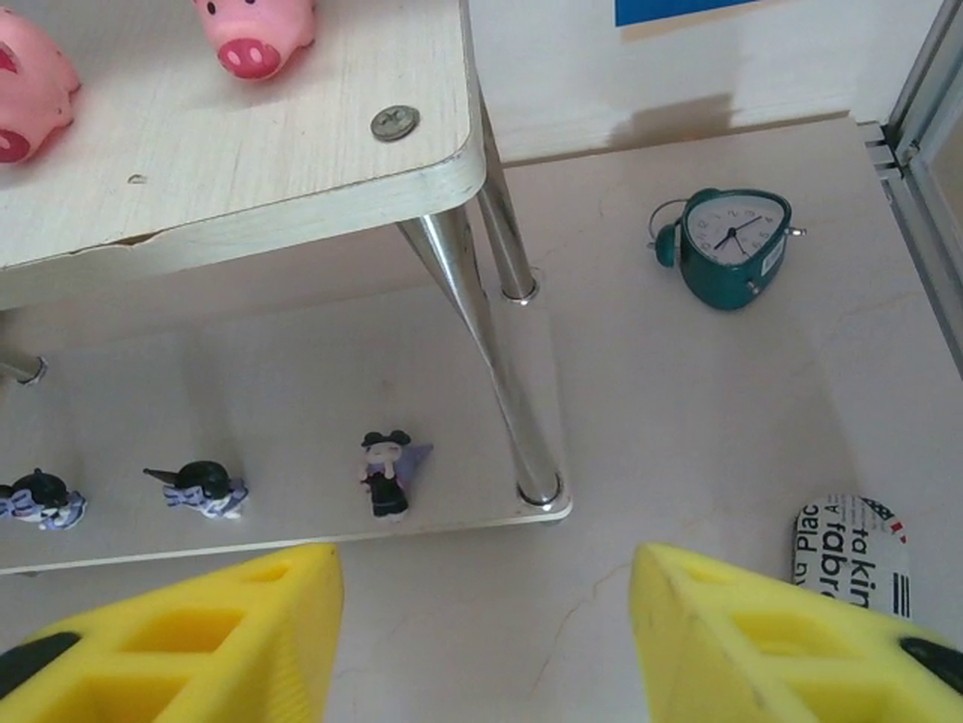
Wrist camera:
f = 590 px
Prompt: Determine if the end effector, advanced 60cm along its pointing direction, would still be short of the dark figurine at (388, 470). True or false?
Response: false

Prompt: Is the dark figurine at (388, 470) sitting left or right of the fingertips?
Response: left

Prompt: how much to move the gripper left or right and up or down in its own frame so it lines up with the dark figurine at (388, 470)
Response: left by 6.1cm, down by 16.0cm

